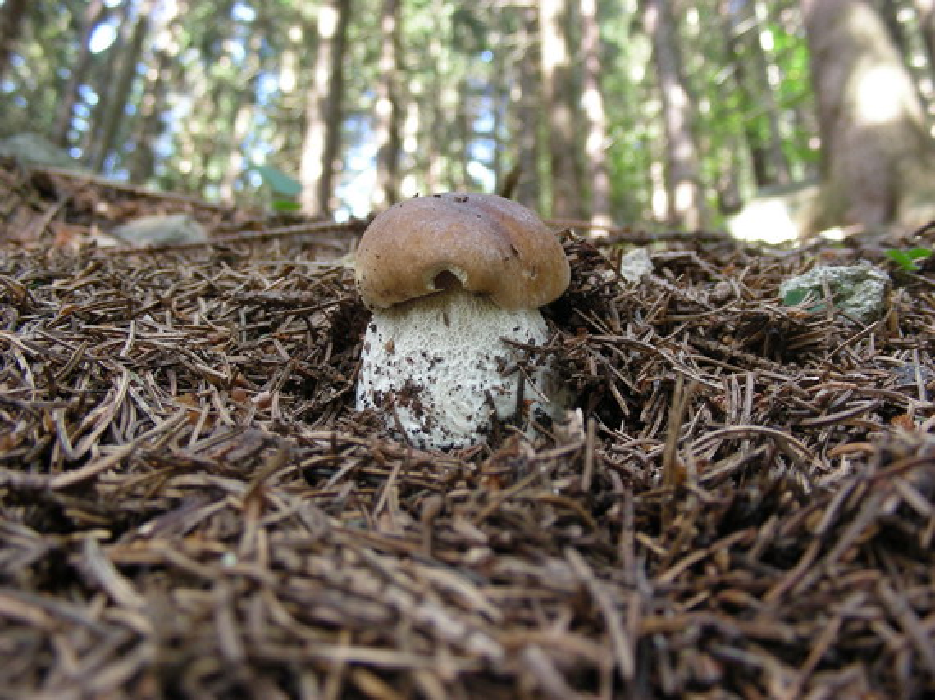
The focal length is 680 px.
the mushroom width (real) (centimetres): 6.2
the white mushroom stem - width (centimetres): 6.4
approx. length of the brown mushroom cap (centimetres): 6.6
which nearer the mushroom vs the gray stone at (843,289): mushroom
